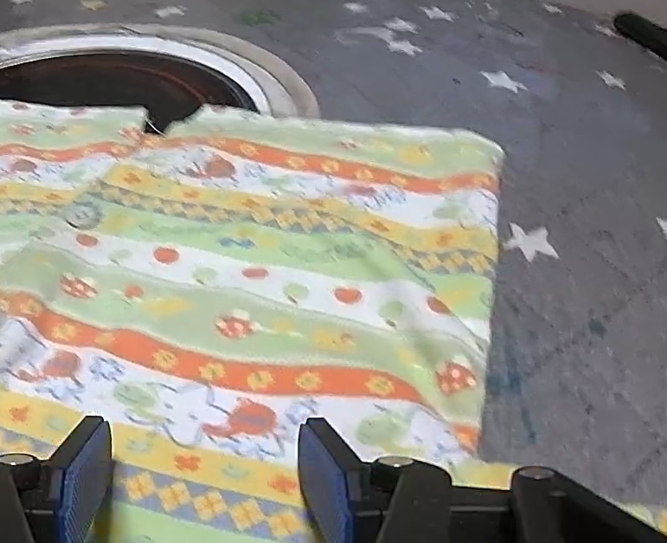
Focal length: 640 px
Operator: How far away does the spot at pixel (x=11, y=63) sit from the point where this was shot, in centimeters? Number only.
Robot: 38.2
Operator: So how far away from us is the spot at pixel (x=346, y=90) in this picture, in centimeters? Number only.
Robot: 36.4
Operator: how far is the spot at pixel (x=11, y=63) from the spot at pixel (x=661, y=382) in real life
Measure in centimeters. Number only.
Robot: 41.9
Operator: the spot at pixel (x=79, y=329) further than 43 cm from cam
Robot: no
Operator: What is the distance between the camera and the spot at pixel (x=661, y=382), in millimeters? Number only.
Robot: 214
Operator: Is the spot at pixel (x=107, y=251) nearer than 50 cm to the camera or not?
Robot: yes
